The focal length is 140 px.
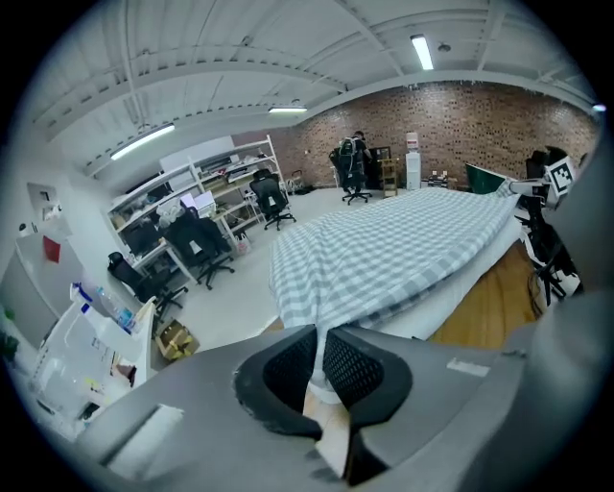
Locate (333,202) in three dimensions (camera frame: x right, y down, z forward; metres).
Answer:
(0.544, -1.123, 3.335)

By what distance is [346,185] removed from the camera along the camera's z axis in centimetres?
284.0

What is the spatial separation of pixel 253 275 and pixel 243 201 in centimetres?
232.3

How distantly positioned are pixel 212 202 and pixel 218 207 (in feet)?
2.334

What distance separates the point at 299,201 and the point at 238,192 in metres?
1.733

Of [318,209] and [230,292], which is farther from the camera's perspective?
[318,209]

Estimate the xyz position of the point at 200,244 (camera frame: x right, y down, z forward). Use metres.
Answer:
(-1.331, -0.059, 1.519)

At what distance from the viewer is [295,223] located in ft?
9.105

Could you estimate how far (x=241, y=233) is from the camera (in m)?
2.268

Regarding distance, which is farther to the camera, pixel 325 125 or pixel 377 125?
pixel 325 125

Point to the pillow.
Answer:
(443, 300)

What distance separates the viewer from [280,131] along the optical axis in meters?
4.480

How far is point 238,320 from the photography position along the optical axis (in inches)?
48.39

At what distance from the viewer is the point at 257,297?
1.430m

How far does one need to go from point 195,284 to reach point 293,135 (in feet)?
17.376

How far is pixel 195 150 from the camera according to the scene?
3.640 meters

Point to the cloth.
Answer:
[384,255]

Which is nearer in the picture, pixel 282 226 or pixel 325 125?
pixel 282 226

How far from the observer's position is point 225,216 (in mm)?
2985
